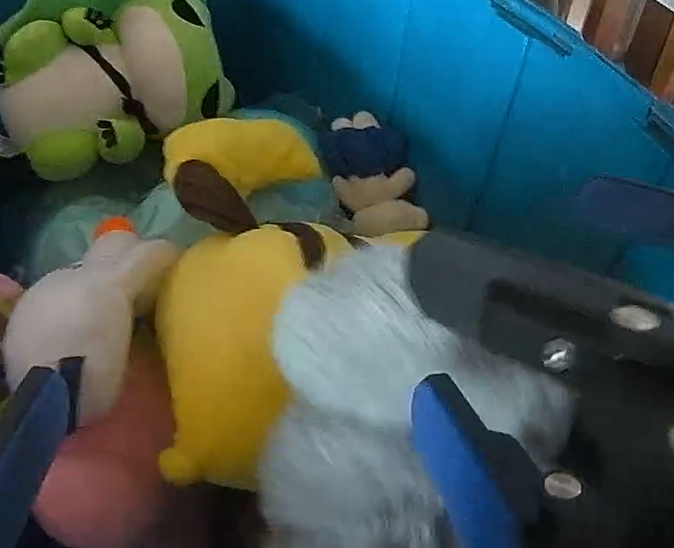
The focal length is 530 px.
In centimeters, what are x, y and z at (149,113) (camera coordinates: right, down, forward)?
(-16.0, -13.9, 42.4)

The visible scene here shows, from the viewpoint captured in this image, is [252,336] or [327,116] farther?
[327,116]

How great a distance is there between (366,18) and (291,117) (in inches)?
4.51

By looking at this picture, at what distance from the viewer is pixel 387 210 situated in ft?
1.296

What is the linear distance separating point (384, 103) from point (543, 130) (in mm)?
150

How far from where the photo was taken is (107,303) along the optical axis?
0.692 ft

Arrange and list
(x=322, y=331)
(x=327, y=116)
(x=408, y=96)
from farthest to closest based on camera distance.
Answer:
1. (x=327, y=116)
2. (x=408, y=96)
3. (x=322, y=331)

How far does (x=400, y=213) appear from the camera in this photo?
1.291 feet

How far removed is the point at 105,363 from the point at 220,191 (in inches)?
4.02

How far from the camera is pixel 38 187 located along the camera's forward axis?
1.364ft

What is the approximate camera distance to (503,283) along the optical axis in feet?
0.304

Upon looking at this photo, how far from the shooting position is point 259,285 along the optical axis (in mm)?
213

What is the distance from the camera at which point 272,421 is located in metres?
0.198

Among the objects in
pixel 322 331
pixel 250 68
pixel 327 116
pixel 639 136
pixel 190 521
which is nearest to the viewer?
pixel 322 331

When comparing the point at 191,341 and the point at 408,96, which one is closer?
the point at 191,341

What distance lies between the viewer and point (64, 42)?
36.8 centimetres

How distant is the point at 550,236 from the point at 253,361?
0.657 ft

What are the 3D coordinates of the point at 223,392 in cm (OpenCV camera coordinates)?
(-4.3, 4.6, 19.8)

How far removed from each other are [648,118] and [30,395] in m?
0.273

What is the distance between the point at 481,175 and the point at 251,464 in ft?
0.766

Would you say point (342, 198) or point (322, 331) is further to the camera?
point (342, 198)

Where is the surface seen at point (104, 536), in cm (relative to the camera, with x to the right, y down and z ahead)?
(-8.9, 11.0, 18.3)

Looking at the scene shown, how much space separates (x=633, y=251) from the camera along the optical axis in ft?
0.838
